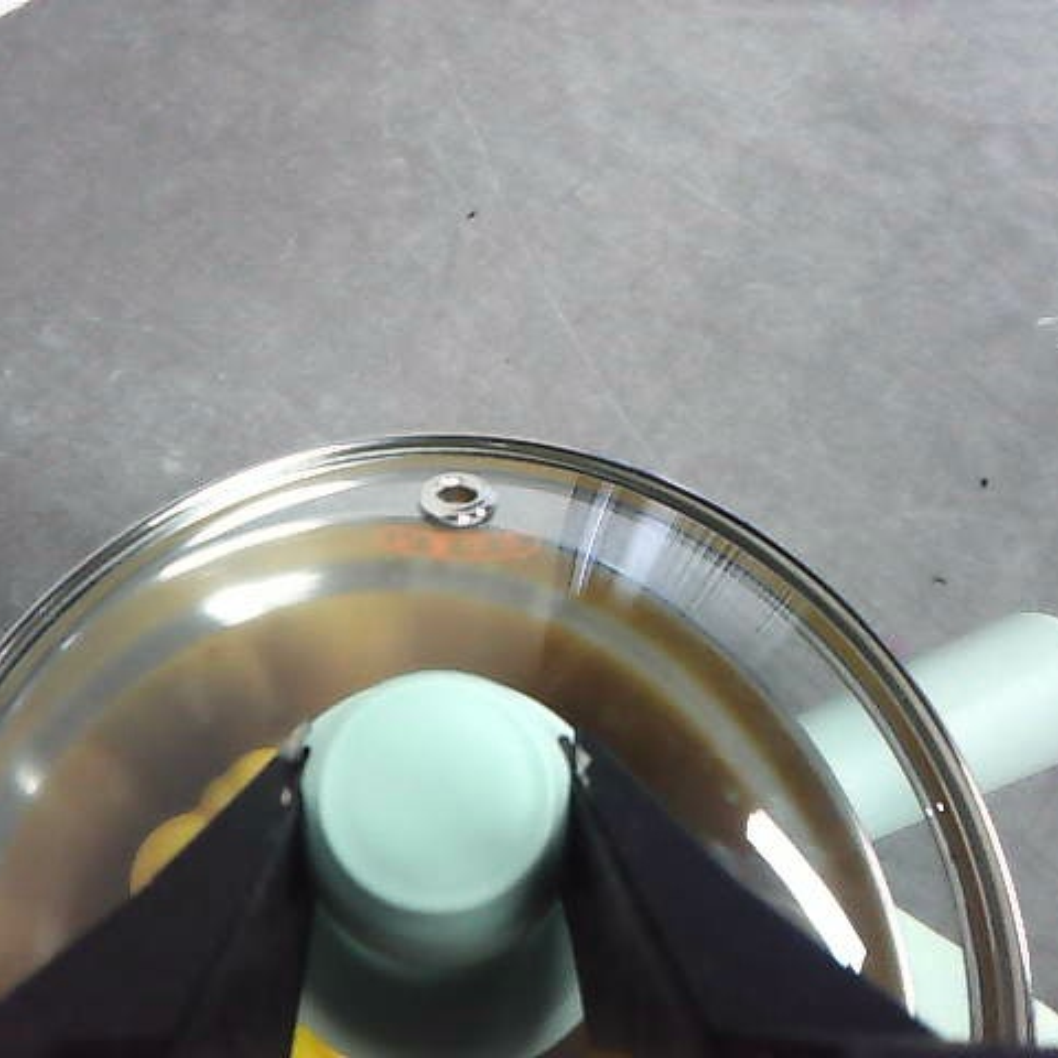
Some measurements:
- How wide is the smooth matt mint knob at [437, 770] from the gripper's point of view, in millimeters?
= 27
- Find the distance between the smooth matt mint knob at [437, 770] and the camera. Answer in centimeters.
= 10.5
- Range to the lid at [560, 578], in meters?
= 0.171
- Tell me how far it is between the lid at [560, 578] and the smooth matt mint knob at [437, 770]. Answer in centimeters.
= 7.1
